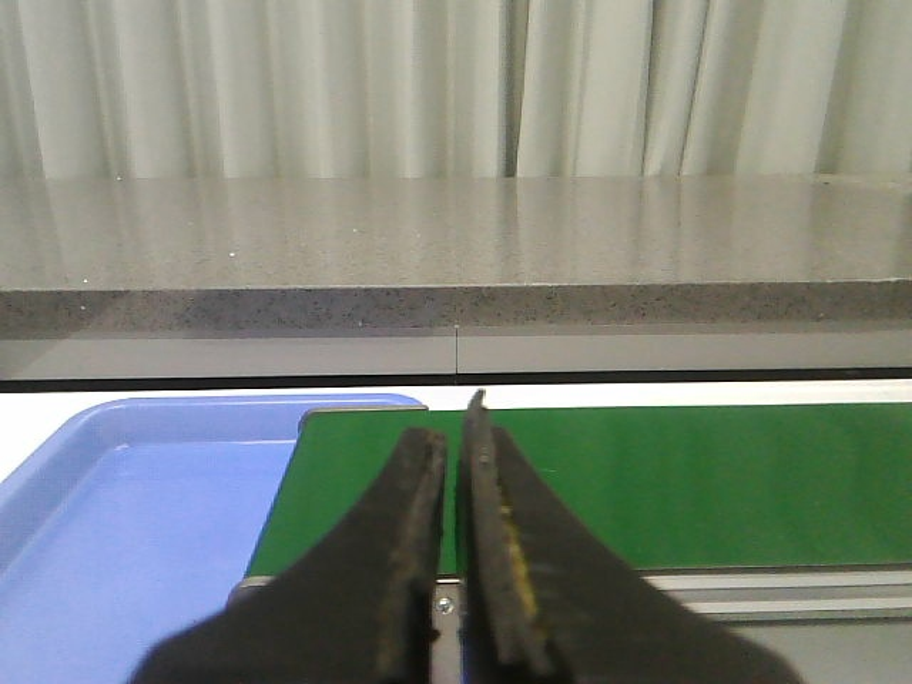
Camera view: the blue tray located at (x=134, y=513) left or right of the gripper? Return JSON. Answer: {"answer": "left"}
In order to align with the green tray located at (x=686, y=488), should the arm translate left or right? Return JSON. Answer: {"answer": "right"}
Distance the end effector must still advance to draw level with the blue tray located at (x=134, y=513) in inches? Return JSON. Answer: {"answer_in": 11.2}
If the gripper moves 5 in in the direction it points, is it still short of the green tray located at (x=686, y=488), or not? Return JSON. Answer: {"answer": true}
